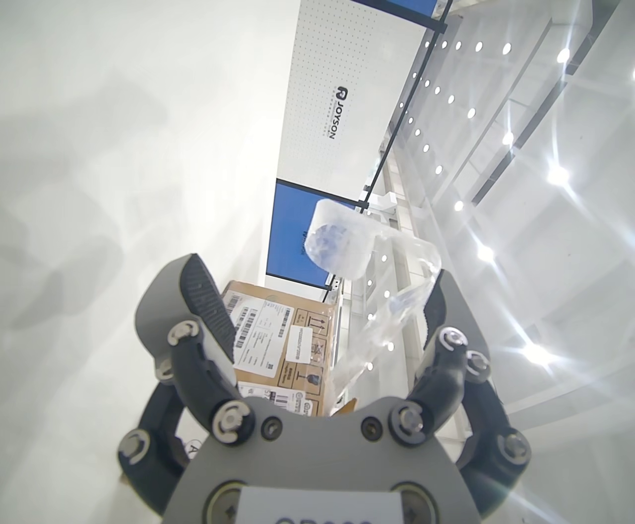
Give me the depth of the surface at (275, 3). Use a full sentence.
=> Looking through the camera, the surface at (275, 3) is about 22.1 cm away.
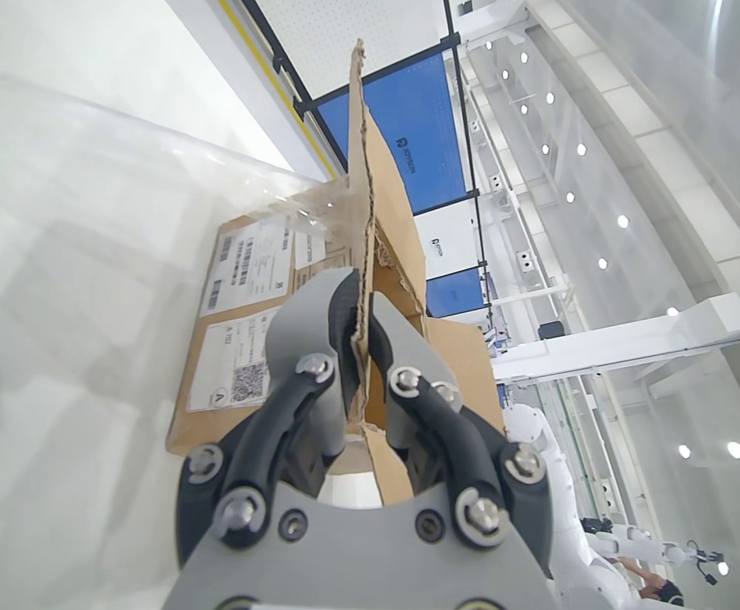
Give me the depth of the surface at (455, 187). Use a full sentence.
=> Looking through the camera, the surface at (455, 187) is about 309.9 cm away.
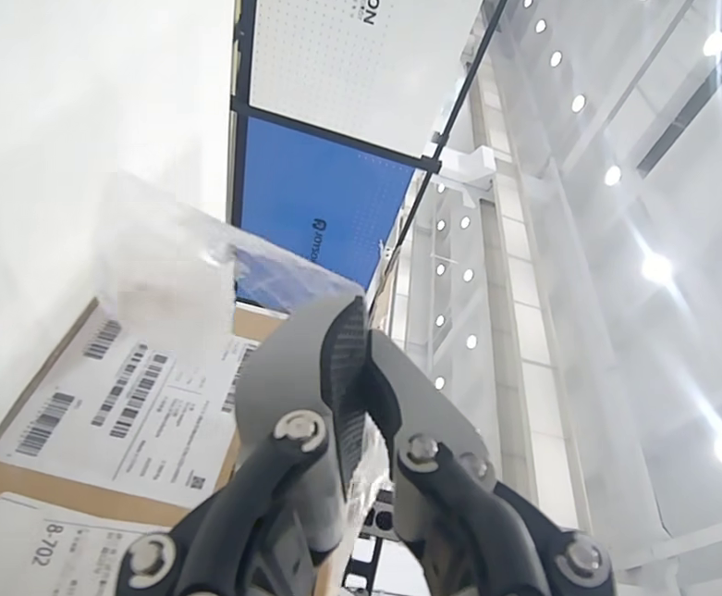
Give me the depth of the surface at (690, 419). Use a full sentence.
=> Looking through the camera, the surface at (690, 419) is about 423.8 cm away.
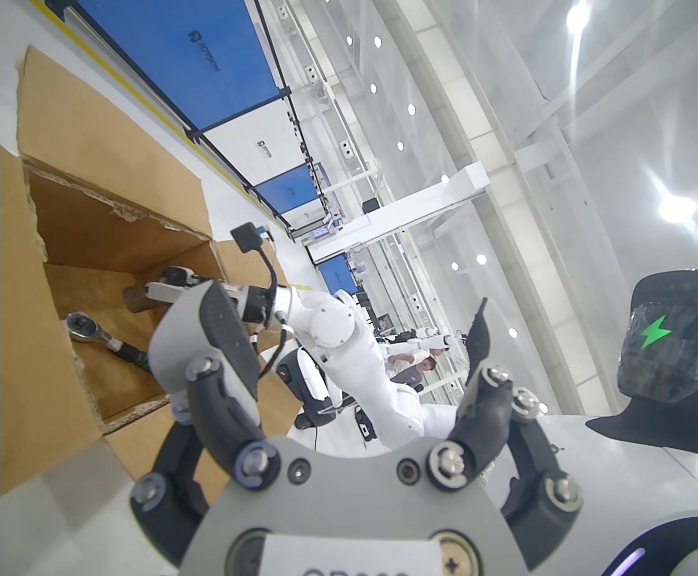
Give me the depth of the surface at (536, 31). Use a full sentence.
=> Looking through the camera, the surface at (536, 31) is about 326.9 cm away.
